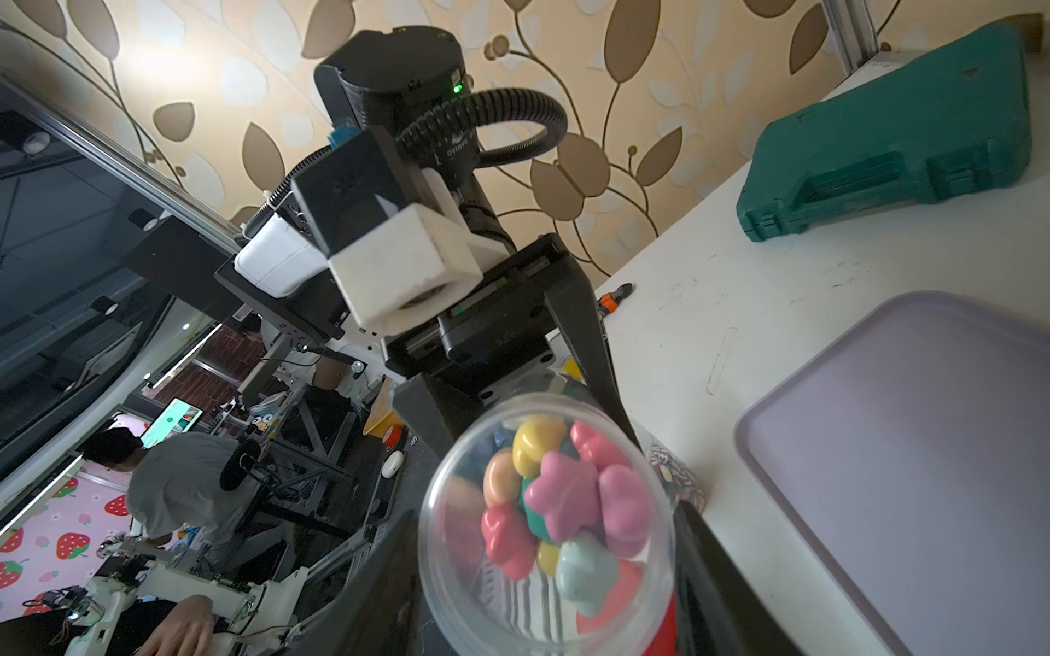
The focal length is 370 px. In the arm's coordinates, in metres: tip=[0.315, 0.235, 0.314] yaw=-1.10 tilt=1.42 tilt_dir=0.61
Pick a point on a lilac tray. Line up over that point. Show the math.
Lilac tray: pixel (894, 445)
Spot straight below the gripper: (540, 532)
Error right in the image ≈ 0.105 m
Error up in the image ≈ 0.129 m
Image right, in the arm's axes = (cos(yaw), sin(yaw)) = (cos(-1.10), sin(-1.10)) = (0.454, -0.891)
Image up, in the arm's axes = (-sin(yaw), cos(yaw)) = (0.891, 0.454)
Move = error right × image right + error up × image up = 0.105 × (0.454, -0.891) + 0.129 × (0.891, 0.454) = (0.163, -0.035) m
Target = tip + move = (0.315, 0.235) + (0.163, -0.035) = (0.478, 0.200) m
Distance to move = √(0.163² + (-0.035)²) = 0.167 m
Lined up to begin with (within 0.02 m)? 0.167 ≥ 0.02, so no
